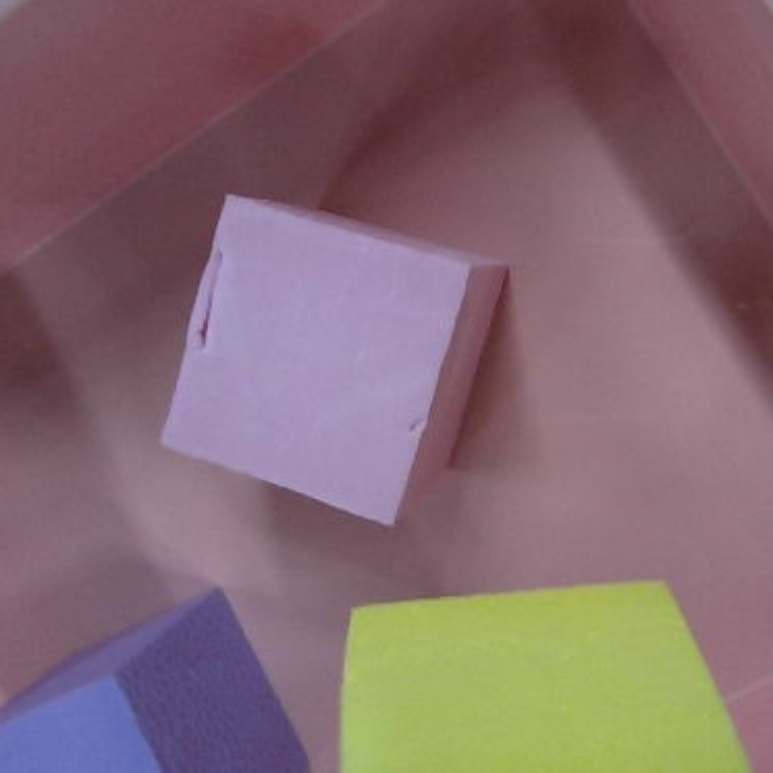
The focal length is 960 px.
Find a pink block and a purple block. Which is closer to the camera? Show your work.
Pink block: at (339, 329), depth: about 22.0 cm
Purple block: at (163, 717), depth: about 24.5 cm
Depths: 22.0 < 24.5
Closer: pink block
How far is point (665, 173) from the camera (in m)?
0.265
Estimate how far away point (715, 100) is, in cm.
25.3
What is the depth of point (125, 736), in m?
0.235
